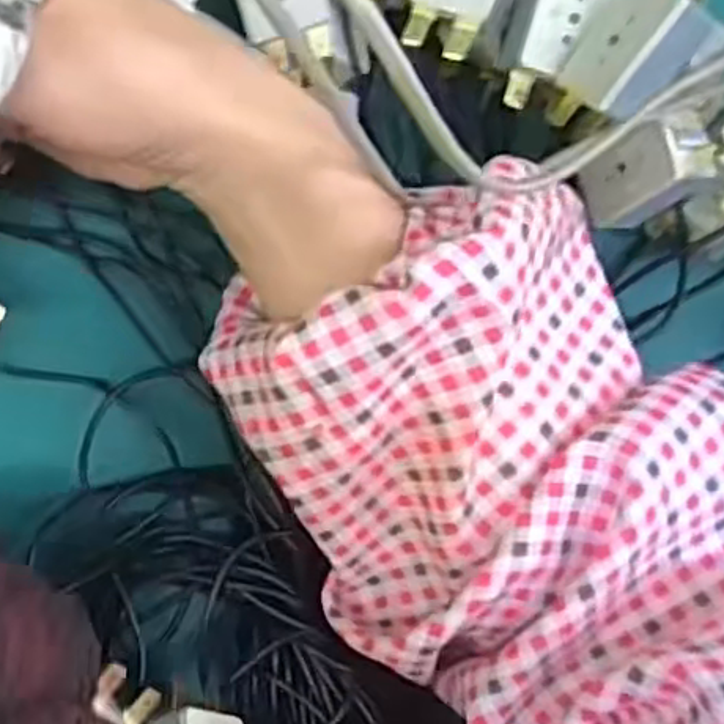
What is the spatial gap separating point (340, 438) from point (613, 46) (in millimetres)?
155

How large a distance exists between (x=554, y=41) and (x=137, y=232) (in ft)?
0.49

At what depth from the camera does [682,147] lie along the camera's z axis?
332mm

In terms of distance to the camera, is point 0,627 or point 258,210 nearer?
point 0,627

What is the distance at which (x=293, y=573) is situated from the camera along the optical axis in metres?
0.32

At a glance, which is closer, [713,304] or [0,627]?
[0,627]

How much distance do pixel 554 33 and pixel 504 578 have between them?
179mm

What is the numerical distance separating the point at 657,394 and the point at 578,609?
0.07 metres

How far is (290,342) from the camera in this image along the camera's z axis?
0.831 ft

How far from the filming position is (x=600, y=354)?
308 mm

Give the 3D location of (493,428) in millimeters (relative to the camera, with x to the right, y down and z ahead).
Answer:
(35, 19, 283)

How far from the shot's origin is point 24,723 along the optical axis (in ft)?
0.77

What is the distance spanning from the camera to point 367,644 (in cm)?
28.6

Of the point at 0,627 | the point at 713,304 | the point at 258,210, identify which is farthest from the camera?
the point at 713,304

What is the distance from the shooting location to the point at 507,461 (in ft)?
0.93

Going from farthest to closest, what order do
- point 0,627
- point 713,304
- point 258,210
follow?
point 713,304 > point 258,210 > point 0,627

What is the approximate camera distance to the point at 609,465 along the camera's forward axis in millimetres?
279

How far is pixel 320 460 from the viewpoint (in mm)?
267

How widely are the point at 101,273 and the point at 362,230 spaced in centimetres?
11.3

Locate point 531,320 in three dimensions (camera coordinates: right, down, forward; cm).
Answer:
(4.7, -1.2, 29.7)

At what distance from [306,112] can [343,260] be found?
41 millimetres

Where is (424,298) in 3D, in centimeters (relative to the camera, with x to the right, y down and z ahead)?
(1.4, -1.5, 24.5)
